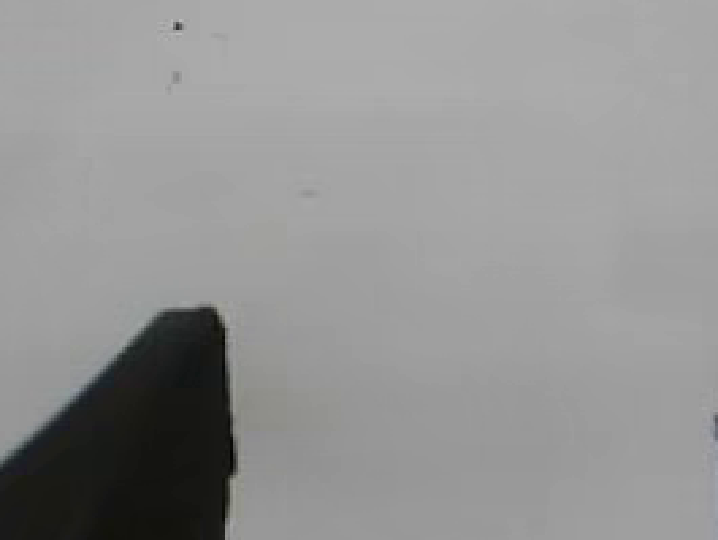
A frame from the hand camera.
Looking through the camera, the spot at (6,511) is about 91 mm away.
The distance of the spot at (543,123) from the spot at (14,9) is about 167 mm.
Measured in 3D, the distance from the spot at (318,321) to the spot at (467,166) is 61 mm.
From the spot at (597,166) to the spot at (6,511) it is 315 mm.
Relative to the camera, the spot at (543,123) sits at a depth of 399 mm.
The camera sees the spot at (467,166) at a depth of 394 mm.
